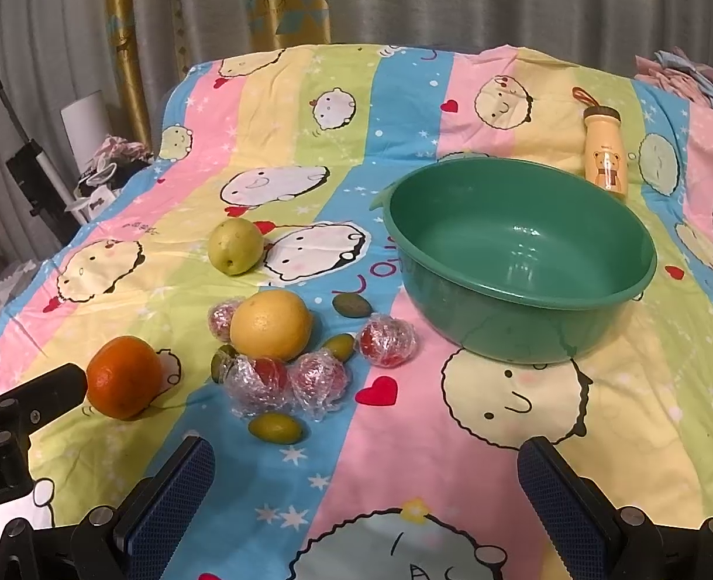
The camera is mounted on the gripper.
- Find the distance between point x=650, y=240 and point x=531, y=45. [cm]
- 90.9 cm
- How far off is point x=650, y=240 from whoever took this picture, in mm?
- 198 mm
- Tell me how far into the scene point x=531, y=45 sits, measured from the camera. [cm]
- 75.8 cm
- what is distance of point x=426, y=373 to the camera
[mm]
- 231 mm
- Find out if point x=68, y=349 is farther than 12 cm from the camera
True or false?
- True
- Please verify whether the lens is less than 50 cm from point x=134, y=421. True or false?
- True
